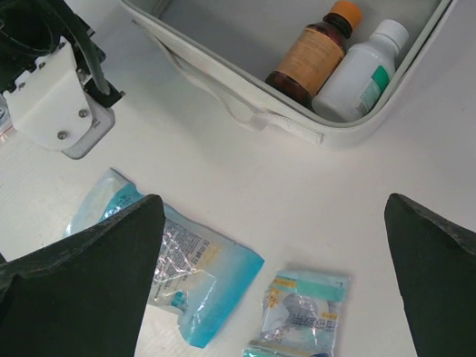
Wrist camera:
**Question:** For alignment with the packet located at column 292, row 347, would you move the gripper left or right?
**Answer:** Right, no doubt.

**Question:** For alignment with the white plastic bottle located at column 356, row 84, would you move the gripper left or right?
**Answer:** Right, no doubt.

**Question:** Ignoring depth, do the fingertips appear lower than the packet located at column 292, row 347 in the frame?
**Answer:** No.

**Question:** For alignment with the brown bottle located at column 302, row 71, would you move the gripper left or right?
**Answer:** Right, no doubt.

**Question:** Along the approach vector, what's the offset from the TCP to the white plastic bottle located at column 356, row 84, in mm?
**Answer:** About 168 millimetres.

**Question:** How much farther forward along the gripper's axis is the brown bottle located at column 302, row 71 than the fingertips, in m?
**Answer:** Approx. 0.181 metres.

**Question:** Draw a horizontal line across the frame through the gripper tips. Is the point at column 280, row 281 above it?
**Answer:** No.

